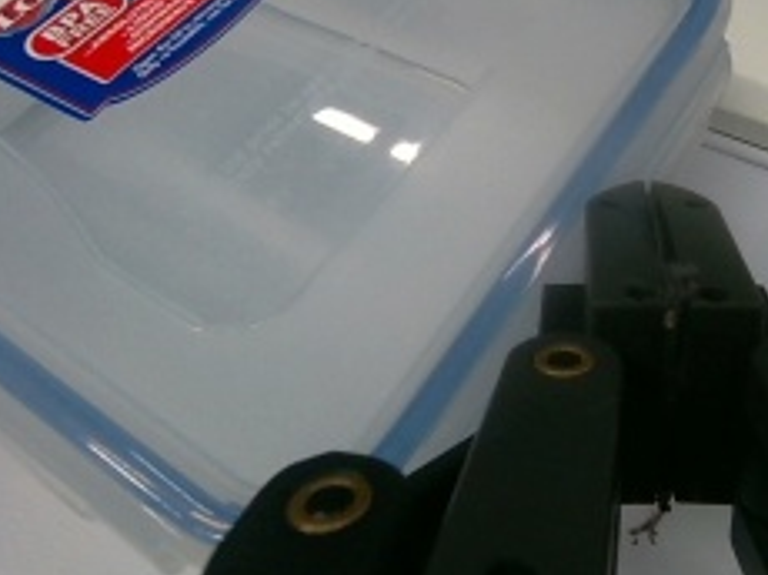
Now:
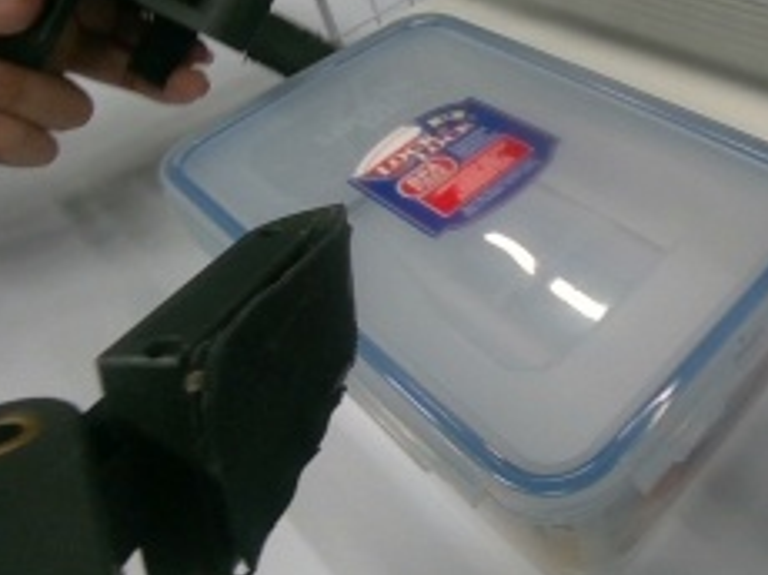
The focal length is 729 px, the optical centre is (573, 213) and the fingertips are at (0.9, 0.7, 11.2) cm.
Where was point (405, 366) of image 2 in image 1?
[35, 347]
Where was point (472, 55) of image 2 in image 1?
out of view
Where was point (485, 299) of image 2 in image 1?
[175, 208]
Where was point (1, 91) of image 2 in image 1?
out of view
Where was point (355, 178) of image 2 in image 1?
out of view
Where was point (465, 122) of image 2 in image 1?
out of view
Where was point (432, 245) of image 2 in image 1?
[83, 133]
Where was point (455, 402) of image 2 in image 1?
[119, 398]
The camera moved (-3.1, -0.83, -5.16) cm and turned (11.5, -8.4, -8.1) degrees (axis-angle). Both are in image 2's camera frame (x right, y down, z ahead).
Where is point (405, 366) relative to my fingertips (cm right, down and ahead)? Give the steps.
In image 1: (35, 347)
Lens distortion: small
Corrected for the turn = (35, 347) rotated by (-11.5, 8.4, 8.1) degrees = (143, 417)
Shift in x = 143 − 405 = -262 px
Pixels from centre = 143 − 573 = -430 px
Depth = (focal length × move right − pixels from centre × move ahead) ÷ shift = (729 × (-3.1) − (-430) × (-5.16)) ÷ (-262) = (-2259.9 − 2218.8) ÷ (-262) = -4478.7 ÷ (-262) = 17.1 cm
Right of the camera = (x − centre x) × depth ÷ focal length = (405 − 573) × 17.1 ÷ 729 = -3.9 cm
Down from the camera = (y − centre y) × depth ÷ focal length = (366 − 213) × 17.1 ÷ 729 = 3.6 cm
Offset = (right, down, depth) − fingertips = (-3.9, 3.6, 17.1) − (0.9, 0.7, 11.2) = (-4.8, 2.9, 5.9) cm
Would the fingertips close on that exact spot? no
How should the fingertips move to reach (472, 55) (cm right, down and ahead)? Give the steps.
In image 1: out of view, so can't triangulate
Estimated depth ≈ 26.3 cm
Right of the camera = (x − centre x) × depth ÷ focal length = (472 − 573) × 26.3 ÷ 729 = -3.6 cm
Down from the camera = (y − centre y) × depth ÷ focal length = (55 − 213) × 26.3 ÷ 729 = -5.7 cm
Offset = (right, down, depth) − fingertips = (-3.6, -5.7, 26.3) − (0.9, 0.7, 11.2) = (-4.5, -6.4, 15.1) cm
Would the fingertips close on that exact spot? no
